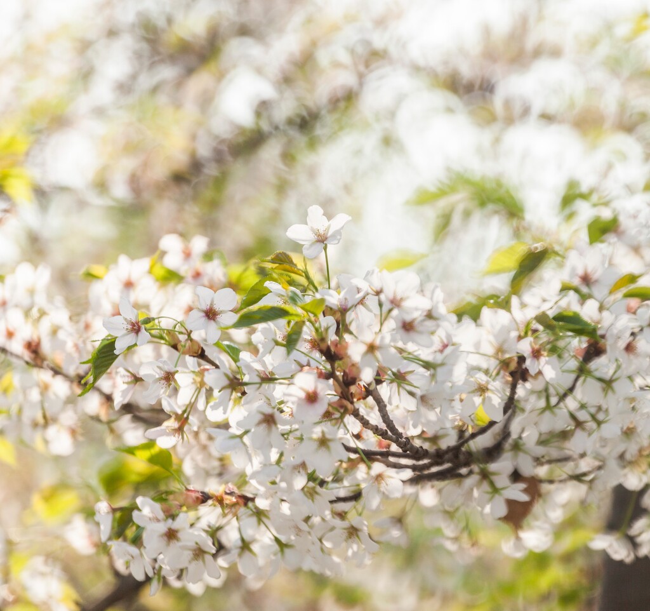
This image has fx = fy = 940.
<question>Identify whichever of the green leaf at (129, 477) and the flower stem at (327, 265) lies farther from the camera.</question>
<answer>The green leaf.</answer>
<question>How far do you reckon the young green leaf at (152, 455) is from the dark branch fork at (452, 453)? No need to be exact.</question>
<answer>Roughly 18 cm.</answer>
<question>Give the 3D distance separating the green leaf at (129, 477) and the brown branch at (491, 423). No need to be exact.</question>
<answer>Roughly 26 cm.</answer>
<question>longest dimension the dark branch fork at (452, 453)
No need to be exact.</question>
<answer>Roughly 17 cm.</answer>
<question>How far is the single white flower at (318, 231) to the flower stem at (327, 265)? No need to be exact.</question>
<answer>Roughly 3 cm.</answer>
